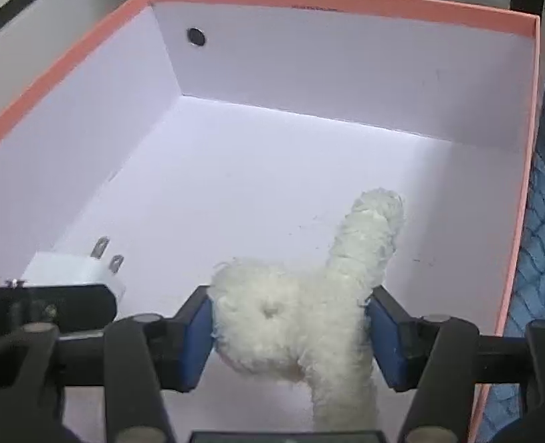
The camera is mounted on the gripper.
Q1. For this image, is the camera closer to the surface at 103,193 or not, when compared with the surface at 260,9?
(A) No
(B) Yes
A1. A

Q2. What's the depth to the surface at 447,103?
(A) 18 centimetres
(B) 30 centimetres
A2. B

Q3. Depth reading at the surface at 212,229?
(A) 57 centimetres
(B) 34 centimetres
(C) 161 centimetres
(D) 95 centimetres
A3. B

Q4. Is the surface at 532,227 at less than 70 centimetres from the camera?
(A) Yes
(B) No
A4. A

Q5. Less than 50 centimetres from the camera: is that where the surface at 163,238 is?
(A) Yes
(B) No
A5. A

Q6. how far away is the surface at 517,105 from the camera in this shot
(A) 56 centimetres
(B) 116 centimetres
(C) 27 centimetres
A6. C

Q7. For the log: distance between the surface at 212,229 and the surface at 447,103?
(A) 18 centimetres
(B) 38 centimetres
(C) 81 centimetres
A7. A

